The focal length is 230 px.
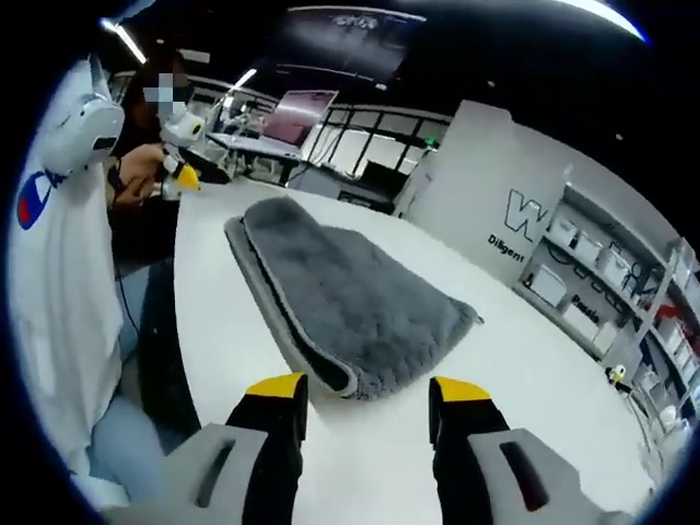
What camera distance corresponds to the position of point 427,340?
0.25 metres

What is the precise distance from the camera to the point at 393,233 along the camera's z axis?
832mm

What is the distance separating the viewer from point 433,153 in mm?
2667

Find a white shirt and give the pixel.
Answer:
(59,284)

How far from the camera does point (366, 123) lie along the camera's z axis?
14.699 ft

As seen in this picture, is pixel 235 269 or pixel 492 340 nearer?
pixel 235 269

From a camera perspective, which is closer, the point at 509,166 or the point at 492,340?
the point at 492,340

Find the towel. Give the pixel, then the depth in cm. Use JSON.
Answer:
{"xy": [340, 301], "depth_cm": 27.6}

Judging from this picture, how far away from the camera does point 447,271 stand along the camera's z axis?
0.68 metres

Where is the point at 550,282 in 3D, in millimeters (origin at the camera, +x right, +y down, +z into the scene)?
(1836, 102, 1721)

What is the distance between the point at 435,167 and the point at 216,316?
3.17m

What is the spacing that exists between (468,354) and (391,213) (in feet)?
9.18

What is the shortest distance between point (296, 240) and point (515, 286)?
2225mm

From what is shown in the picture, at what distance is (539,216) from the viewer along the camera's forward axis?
205.9 centimetres

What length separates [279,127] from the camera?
0.71 metres

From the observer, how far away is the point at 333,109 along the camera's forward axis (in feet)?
17.02

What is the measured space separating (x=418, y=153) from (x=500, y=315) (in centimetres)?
393.6

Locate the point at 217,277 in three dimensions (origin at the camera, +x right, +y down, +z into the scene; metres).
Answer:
(-0.163, 0.006, 0.222)

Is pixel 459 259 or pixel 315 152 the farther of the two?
pixel 315 152
